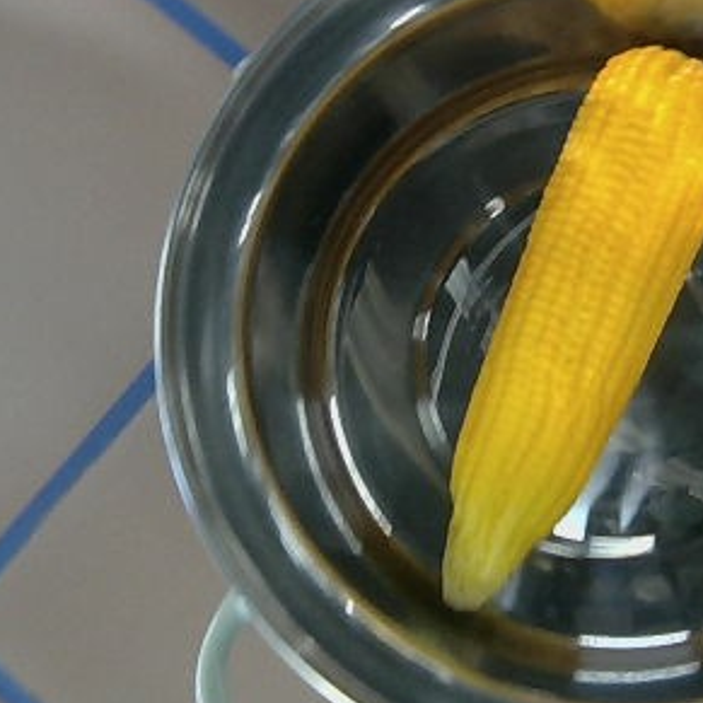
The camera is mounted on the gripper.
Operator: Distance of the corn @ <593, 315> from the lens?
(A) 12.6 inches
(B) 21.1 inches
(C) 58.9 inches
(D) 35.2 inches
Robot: (A) 12.6 inches
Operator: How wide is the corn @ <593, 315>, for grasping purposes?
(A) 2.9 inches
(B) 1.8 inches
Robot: (B) 1.8 inches
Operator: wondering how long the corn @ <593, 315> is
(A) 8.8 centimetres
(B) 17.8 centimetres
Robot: (B) 17.8 centimetres
